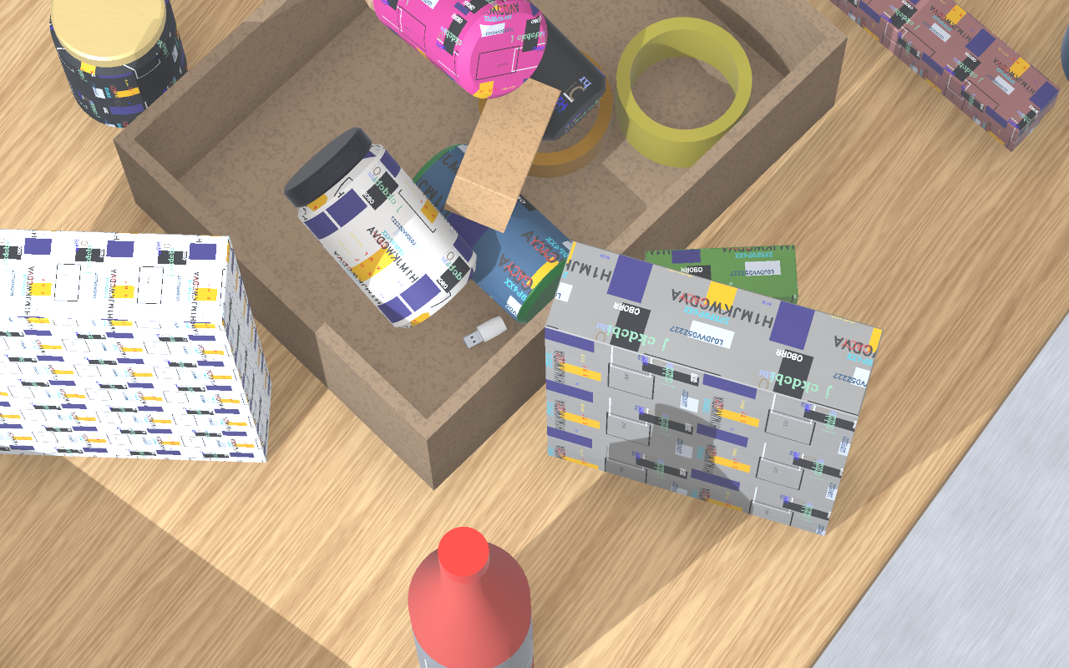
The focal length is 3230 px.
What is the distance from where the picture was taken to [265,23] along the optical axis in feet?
7.21

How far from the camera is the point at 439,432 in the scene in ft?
6.91

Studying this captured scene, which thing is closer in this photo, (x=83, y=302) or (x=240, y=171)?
(x=83, y=302)

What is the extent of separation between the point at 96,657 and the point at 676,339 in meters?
0.49

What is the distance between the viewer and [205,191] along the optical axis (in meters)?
2.28

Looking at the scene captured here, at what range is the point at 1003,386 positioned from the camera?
2.23 metres

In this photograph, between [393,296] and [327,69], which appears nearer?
[393,296]

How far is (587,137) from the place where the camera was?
226.2cm

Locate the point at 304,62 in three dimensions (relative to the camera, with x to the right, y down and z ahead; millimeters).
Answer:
(-164, -194, 2304)

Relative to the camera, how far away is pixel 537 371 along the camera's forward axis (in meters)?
2.19

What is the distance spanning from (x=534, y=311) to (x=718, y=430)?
0.709 feet

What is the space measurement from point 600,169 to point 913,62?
23.6 centimetres

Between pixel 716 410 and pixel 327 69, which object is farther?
pixel 327 69

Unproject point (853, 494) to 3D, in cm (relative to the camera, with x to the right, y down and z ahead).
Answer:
(21.8, 11.0, 220.5)

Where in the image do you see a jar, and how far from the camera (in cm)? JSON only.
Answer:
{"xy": [381, 229], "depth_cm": 213.8}

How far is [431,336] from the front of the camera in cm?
224.2

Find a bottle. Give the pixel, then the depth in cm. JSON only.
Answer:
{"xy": [471, 606], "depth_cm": 194.2}

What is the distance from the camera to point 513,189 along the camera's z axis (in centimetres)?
214.1

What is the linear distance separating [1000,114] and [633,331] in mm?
426
